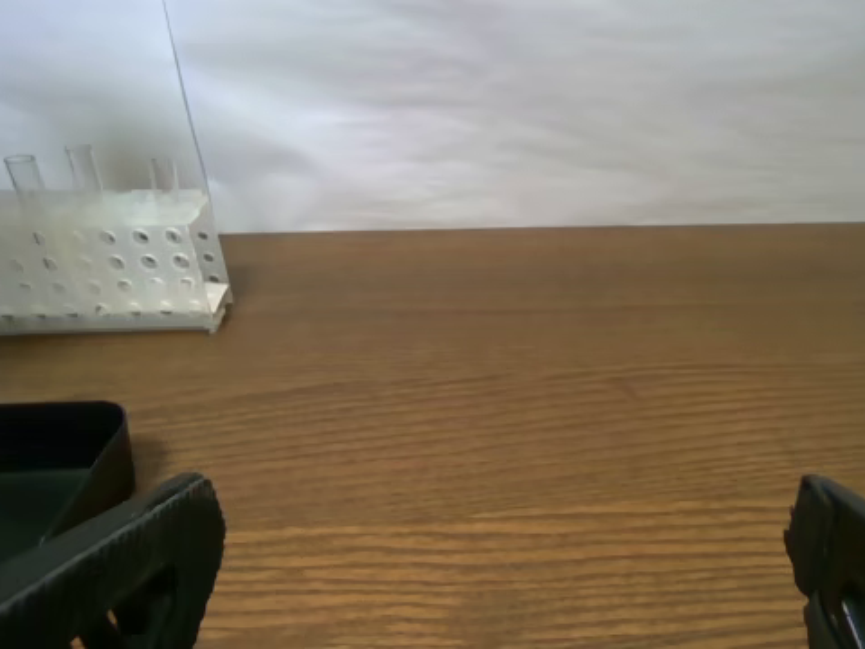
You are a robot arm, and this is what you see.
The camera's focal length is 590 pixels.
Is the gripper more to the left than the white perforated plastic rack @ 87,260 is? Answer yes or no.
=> no
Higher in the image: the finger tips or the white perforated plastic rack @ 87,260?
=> the white perforated plastic rack @ 87,260
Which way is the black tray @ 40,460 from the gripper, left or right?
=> left
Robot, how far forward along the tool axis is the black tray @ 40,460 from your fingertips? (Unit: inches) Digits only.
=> 5.6
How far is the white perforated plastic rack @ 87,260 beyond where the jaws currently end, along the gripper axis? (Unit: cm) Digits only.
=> 28.5
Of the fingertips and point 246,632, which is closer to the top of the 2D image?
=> the fingertips
